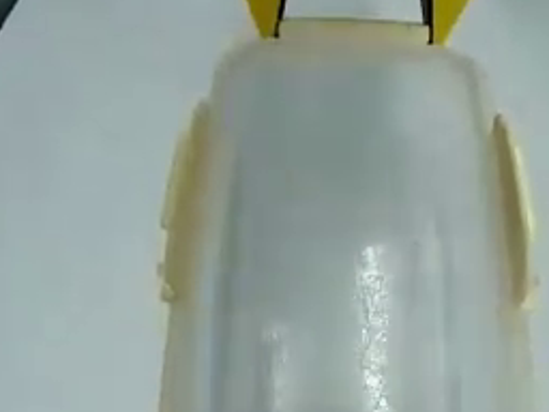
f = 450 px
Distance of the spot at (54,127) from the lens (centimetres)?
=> 30
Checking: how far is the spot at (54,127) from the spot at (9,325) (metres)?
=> 0.14
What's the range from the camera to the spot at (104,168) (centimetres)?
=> 28
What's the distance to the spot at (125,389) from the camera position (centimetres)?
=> 22
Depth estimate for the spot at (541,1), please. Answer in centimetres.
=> 43
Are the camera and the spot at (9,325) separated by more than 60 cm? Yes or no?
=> No
